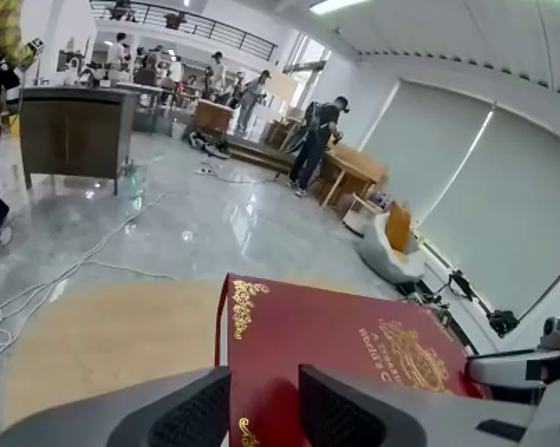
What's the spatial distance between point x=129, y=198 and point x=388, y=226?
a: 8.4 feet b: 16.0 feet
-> a: 8.4 feet
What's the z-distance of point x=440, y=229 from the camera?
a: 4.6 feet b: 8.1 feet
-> b: 8.1 feet
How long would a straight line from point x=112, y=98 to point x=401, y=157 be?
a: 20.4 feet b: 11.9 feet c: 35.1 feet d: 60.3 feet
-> b: 11.9 feet
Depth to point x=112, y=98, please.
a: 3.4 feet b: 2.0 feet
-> a: 3.4 feet
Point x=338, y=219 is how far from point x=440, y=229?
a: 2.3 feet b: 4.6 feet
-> b: 4.6 feet
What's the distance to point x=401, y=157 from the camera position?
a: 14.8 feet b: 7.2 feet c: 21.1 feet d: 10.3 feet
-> d: 10.3 feet
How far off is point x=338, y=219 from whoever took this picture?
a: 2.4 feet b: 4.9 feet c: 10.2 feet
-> c: 10.2 feet
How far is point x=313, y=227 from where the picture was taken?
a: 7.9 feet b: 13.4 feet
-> a: 7.9 feet
